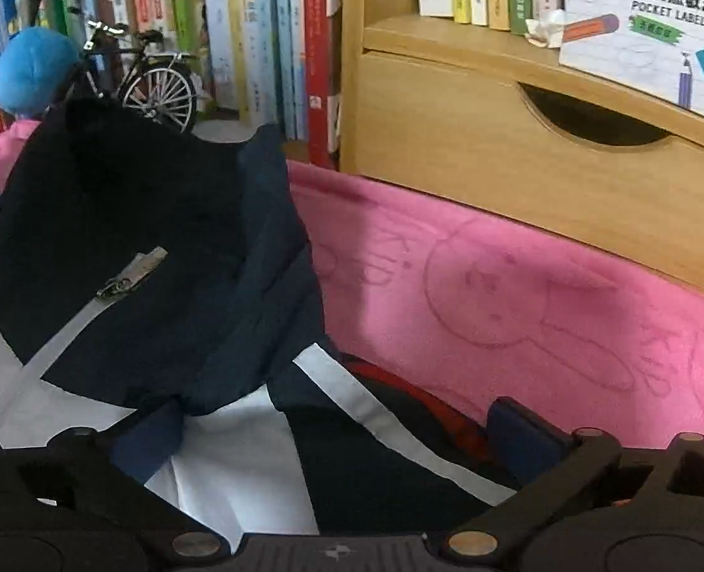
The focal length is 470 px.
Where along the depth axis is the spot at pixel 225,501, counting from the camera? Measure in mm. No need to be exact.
111 mm

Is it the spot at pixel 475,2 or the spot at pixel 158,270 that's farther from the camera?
the spot at pixel 475,2

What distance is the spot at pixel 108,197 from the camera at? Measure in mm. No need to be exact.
205 mm

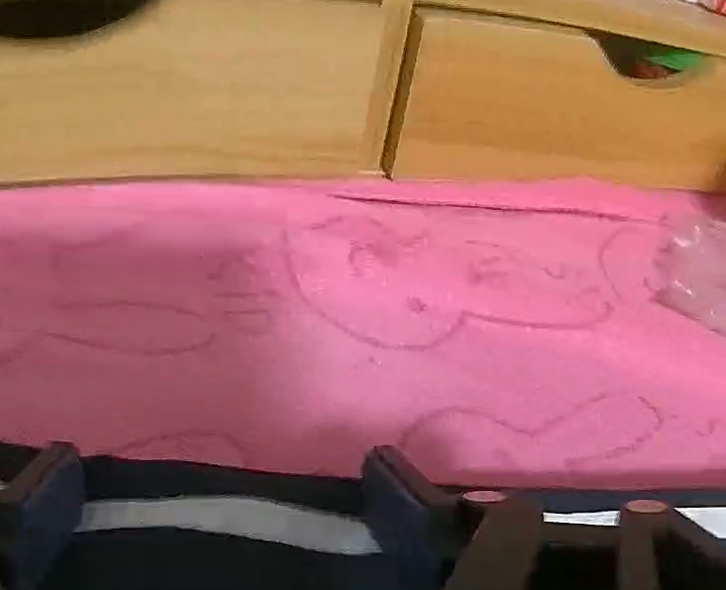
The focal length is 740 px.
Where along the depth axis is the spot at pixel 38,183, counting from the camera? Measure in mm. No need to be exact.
235 mm

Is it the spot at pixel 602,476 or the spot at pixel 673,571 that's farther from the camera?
the spot at pixel 602,476

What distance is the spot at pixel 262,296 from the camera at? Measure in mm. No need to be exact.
209 mm

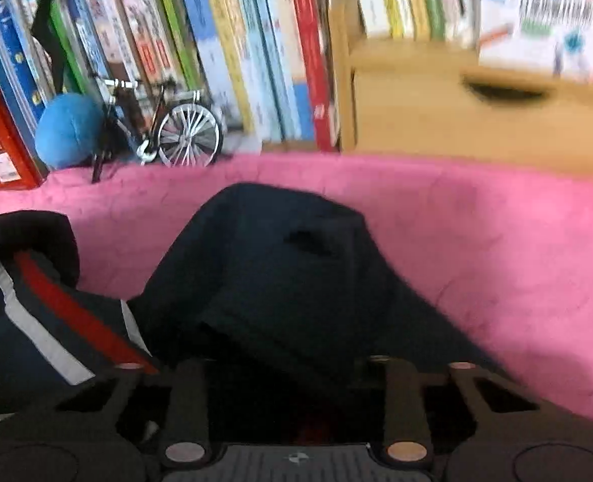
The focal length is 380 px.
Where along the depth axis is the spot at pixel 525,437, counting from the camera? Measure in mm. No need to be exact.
53 mm

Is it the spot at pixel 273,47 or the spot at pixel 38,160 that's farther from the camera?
the spot at pixel 38,160

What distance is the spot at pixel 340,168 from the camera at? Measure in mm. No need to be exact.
284 mm

